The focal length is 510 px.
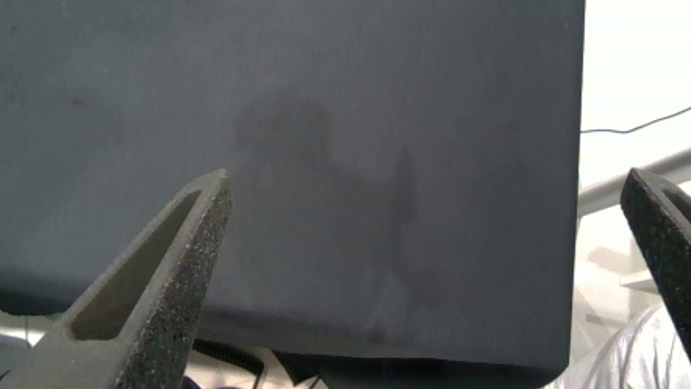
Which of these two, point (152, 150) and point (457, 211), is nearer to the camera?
point (152, 150)

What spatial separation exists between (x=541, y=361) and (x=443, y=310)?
0.084 metres

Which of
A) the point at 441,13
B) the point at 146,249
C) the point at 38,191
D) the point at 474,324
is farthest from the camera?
the point at 441,13

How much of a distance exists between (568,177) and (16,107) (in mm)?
383

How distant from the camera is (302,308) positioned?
1.069 ft

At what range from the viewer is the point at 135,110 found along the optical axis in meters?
0.333

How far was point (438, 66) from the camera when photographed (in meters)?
0.392

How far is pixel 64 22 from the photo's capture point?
337 millimetres

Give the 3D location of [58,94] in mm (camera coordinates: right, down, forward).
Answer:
(-176, -61, 325)

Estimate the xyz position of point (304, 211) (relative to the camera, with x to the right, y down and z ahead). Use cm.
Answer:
(-2.7, 1.2, 34.2)

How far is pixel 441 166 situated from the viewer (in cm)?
37.2

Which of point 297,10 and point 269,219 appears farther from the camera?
point 297,10

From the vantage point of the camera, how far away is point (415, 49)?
392mm

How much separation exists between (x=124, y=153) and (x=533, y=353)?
307mm

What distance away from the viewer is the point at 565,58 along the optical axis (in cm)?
42.0

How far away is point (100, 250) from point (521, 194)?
0.289 meters

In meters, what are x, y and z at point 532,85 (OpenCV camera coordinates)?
(0.153, -0.089, 0.407)

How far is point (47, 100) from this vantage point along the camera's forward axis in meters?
0.323

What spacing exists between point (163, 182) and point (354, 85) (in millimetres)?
148

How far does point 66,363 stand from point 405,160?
30.9 centimetres

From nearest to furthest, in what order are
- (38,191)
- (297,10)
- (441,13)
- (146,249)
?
(146,249) < (38,191) < (297,10) < (441,13)

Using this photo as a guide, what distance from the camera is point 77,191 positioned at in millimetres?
313
